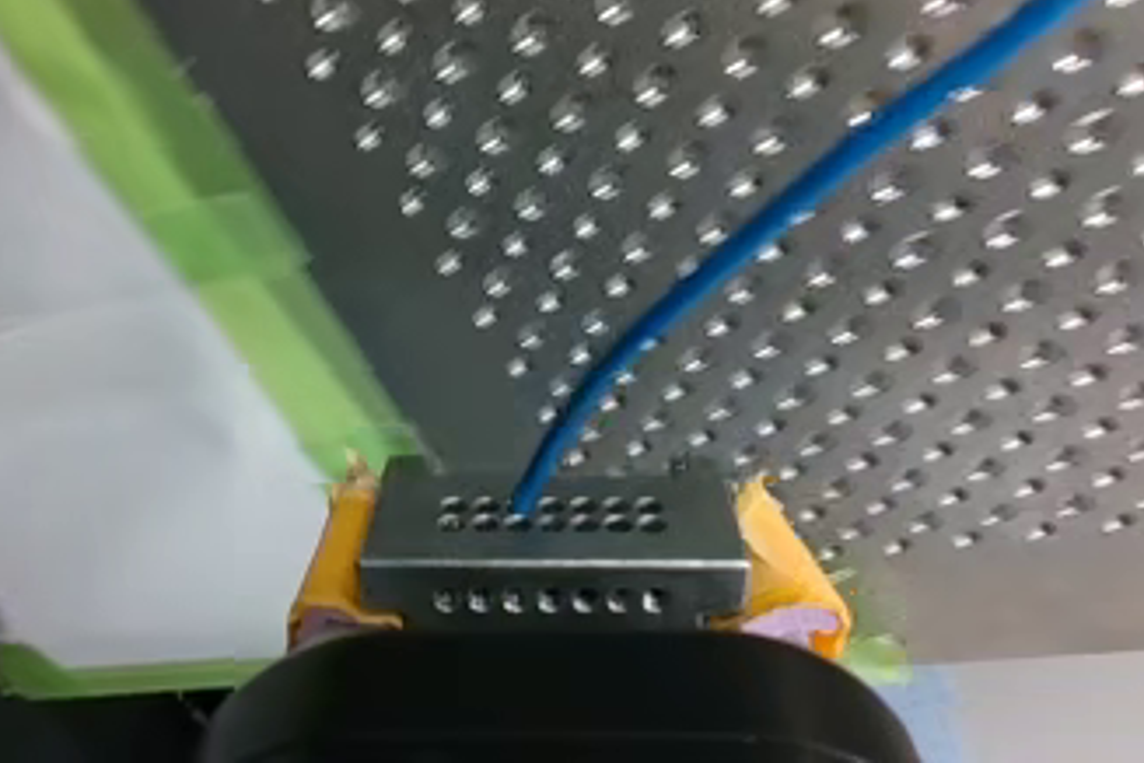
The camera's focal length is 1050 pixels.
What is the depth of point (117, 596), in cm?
46.0
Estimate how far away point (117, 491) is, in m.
0.398
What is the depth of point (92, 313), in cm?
32.5
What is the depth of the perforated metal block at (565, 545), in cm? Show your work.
Actual size ≈ 4.0 cm
Edge pixels: (366, 541), (747, 550)
Size in the image = √((747 - 366)² + (550 - 541)²) = 381 px
Depth = focal length · actual size / size in the image = 1050 · 4.0 / 381 = 11.0 cm
